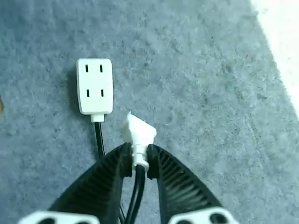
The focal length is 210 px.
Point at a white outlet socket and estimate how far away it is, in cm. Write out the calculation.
Pixel: (95, 86)
Opposite edges: (94, 58), (95, 115)
Size in the image = sqrt((95 - 94)^2 + (115 - 58)^2) = 57 px
Real size: about 4.8 cm
Distance from the camera = focal length * real size / size in the image = 210 * 4.8 / 57 = 17.7 cm
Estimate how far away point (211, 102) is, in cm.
21.7
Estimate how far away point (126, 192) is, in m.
0.198
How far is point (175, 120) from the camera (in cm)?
20.9
